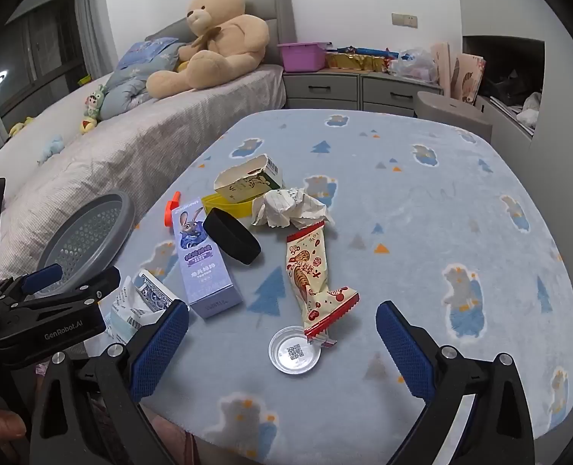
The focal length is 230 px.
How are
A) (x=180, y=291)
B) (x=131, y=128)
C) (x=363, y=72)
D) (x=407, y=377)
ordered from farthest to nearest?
(x=363, y=72) → (x=131, y=128) → (x=180, y=291) → (x=407, y=377)

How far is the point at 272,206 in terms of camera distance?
0.751 feet

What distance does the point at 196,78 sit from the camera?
2.609 feet

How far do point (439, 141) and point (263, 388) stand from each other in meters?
0.55

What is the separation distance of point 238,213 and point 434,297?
8.91 inches

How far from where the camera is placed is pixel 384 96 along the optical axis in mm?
1052

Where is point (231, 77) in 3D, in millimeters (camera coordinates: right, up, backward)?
(-255, 724, -895)

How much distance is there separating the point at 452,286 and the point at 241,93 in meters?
1.06

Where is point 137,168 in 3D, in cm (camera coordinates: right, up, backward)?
(-42.8, 18.7, -55.9)

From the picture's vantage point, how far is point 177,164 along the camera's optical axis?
697mm

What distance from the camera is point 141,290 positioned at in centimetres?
22.8

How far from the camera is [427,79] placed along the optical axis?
90.0 centimetres

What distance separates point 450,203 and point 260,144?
36.0 cm

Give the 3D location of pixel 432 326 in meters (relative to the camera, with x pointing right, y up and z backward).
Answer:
(0.131, -0.083, -0.167)

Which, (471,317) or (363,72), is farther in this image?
(363,72)

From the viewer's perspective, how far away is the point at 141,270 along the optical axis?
25.1 cm

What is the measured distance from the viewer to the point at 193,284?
7.55 inches

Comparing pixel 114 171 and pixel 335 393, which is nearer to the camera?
pixel 335 393

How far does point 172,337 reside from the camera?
0.283ft

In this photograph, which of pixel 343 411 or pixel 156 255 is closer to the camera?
pixel 343 411

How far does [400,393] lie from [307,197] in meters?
0.21

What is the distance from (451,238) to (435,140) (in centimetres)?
30.2

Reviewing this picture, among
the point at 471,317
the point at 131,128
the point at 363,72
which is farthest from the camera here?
the point at 363,72
